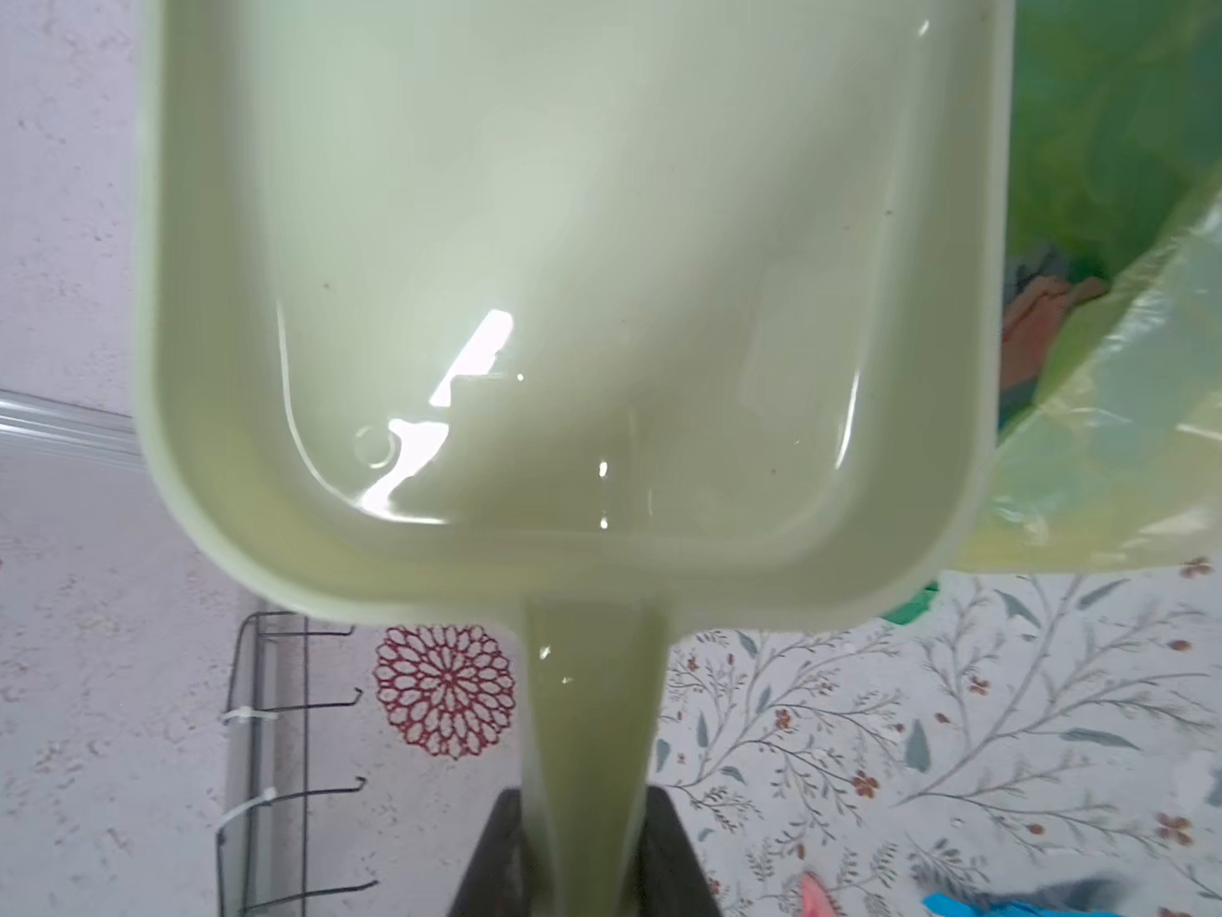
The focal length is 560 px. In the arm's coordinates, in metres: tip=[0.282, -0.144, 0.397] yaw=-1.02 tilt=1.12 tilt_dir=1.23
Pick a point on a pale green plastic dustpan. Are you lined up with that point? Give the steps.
Pale green plastic dustpan: pixel (570, 274)
Going straight down, the gripper lands at: (1106, 726)
Gap right in the image ≈ 0.022 m (measured parallel to the ground, though from here the point appears left of the landing spot)
Gap up in the image ≈ 0.080 m
Image right, in the arm's axes = (cos(yaw), sin(yaw)) = (cos(-1.02), sin(-1.02)) = (0.523, -0.852)
Image up, in the arm's axes = (-sin(yaw), cos(yaw)) = (0.852, 0.523)
Move = gap right * image right + gap up * image up = 0.022 * (0.523, -0.852) + 0.080 * (0.852, 0.523) = (0.080, 0.023) m
Target = tip + move = (0.282, -0.144) + (0.080, 0.023) = (0.362, -0.121) m
Length of the move = sqrt(0.080^2 + 0.023^2) = 0.083 m
Lined up (within 0.02 m)? 0.083 >= 0.02, so no
